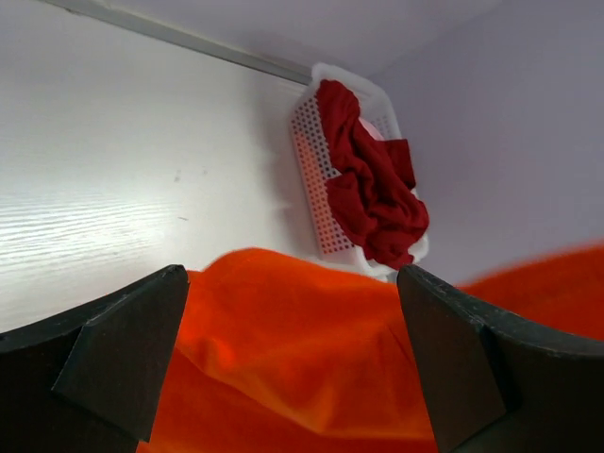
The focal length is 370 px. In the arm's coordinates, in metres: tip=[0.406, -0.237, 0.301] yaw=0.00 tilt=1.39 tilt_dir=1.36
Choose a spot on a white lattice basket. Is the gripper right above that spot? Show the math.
White lattice basket: at (336, 249)
Going straight down, the gripper lands at: (58, 335)
Offset right in the image ≈ 0.346 m
Offset up in the image ≈ 0.161 m
Image right, in the arm's axes = (cos(yaw), sin(yaw)) = (cos(0.00), sin(0.00)) = (1.000, 0.000)
Image up, in the arm's axes = (-sin(yaw), cos(yaw)) = (0.000, 1.000)
Move = offset right × image right + offset up × image up = 0.346 × (1.000, 0.000) + 0.161 × (0.000, 1.000) = (0.346, 0.161) m
Target = tip + move = (0.406, -0.237) + (0.346, 0.161) = (0.752, -0.076) m
Distance to move = √(0.346² + 0.161²) = 0.382 m
Lined up (within 0.02 m)? 0.382 ≥ 0.02, so no
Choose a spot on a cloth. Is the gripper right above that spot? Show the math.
Cloth: at (376, 209)
Going straight down, the gripper lands at: (58, 335)
Offset right in the image ≈ 0.330 m
Offset up in the image ≈ 0.197 m
Image right, in the arm's axes = (cos(yaw), sin(yaw)) = (cos(0.00), sin(0.00)) = (1.000, 0.000)
Image up, in the arm's axes = (-sin(yaw), cos(yaw)) = (0.000, 1.000)
Move = offset right × image right + offset up × image up = 0.330 × (1.000, 0.000) + 0.197 × (0.000, 1.000) = (0.330, 0.197) m
Target = tip + move = (0.406, -0.237) + (0.330, 0.197) = (0.736, -0.040) m
Distance to move = √(0.330² + 0.197²) = 0.384 m
Lined up (within 0.02 m)? 0.384 ≥ 0.02, so no
